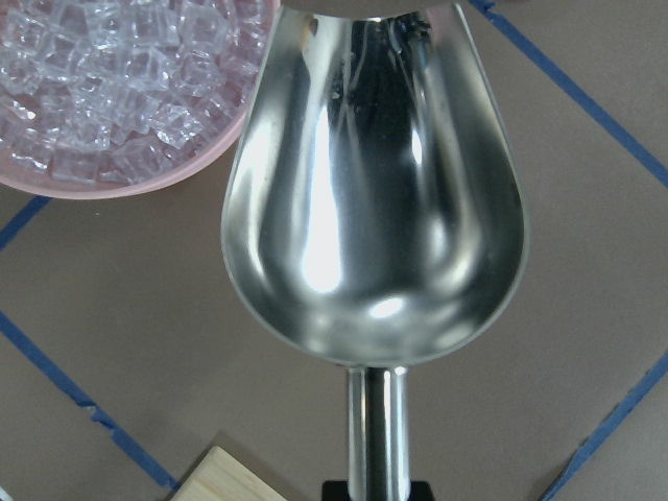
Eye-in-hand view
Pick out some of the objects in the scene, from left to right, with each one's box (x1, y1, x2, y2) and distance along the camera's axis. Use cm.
pink bowl: [0, 0, 280, 199], 25.9 cm
clear plastic ice cube: [0, 49, 42, 95], 27.2 cm
clear plastic ice cube: [0, 109, 24, 149], 26.7 cm
clear plastic ice cube: [2, 9, 48, 55], 27.3 cm
clear plastic ice cube: [10, 129, 55, 172], 27.0 cm
clear plastic ice cube: [38, 32, 89, 81], 28.0 cm
clear plastic ice cube: [50, 148, 103, 185], 27.6 cm
clear plastic ice cube: [58, 109, 111, 151], 28.5 cm
clear plastic ice cube: [98, 138, 172, 184], 29.2 cm
clear plastic ice cube: [122, 47, 175, 91], 28.8 cm
clear plastic ice cube: [123, 2, 180, 46], 28.5 cm
clear plastic ice cube: [151, 102, 204, 148], 29.3 cm
clear plastic ice cube: [173, 51, 221, 97], 29.1 cm
clear plastic ice cube: [181, 2, 230, 54], 28.7 cm
clear plastic ice cube: [194, 91, 236, 130], 29.3 cm

